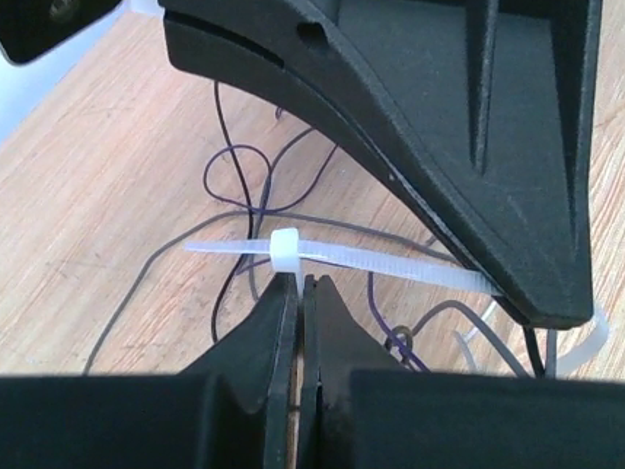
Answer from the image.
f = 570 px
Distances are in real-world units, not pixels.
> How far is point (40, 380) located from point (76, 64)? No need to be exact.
695 millimeters
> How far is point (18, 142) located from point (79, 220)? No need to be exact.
196 millimeters
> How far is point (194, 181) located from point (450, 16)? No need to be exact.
314 millimeters
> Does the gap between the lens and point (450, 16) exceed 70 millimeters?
yes
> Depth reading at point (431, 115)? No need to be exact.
126 millimeters
